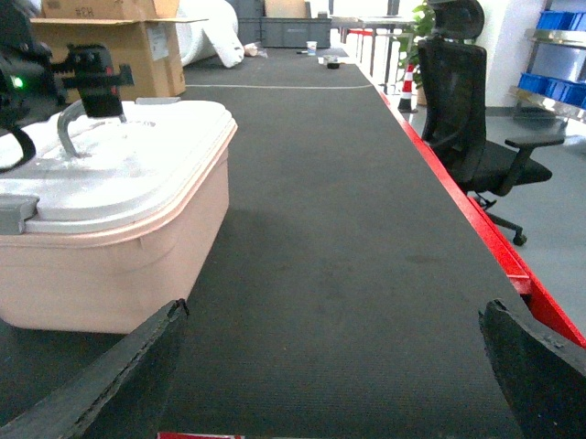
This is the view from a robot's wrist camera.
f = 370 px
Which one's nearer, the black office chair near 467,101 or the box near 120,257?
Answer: box
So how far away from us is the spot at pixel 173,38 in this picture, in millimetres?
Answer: 1273
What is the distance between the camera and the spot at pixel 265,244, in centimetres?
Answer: 52.1
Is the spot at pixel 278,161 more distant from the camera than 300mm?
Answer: yes
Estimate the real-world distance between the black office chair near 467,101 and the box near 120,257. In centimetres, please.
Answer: 157.0
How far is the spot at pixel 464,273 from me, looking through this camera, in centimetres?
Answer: 46.8
